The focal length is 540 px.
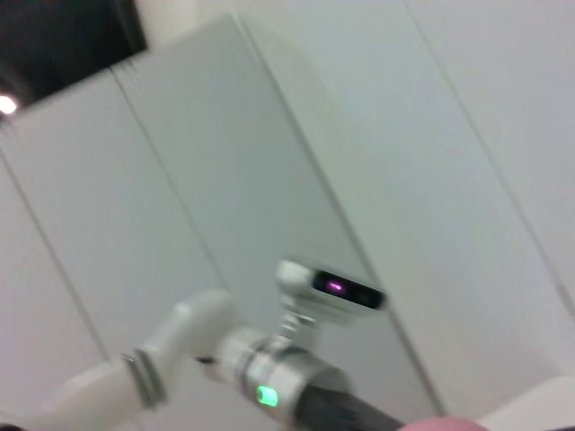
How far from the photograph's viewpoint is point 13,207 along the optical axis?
4.417ft

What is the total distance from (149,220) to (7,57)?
262.1cm

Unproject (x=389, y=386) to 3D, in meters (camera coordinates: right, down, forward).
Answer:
(0.237, 0.420, 1.354)

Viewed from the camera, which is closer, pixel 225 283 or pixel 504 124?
pixel 504 124

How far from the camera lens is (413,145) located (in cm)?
82.3

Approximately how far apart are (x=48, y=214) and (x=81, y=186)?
0.102 meters

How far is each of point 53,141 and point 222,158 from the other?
1.376 feet

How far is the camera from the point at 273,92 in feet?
4.563

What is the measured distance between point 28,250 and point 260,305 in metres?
0.581

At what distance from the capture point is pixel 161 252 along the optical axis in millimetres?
1357

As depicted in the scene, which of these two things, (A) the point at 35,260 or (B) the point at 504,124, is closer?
(B) the point at 504,124

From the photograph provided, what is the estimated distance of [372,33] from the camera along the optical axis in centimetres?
78.1

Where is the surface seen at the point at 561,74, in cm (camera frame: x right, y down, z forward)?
(24.4, -13.0, 50.0)

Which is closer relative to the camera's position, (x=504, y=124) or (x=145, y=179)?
(x=504, y=124)

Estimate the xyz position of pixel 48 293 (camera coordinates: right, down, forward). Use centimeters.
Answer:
(-59.6, 18.6, 133.7)

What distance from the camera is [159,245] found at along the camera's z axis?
135.8 cm

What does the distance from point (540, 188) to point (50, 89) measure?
3.336 meters

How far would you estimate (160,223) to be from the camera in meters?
1.361

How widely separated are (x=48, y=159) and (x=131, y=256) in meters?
0.318

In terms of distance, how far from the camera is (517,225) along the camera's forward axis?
67.4cm

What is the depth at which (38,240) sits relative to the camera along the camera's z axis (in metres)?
1.344
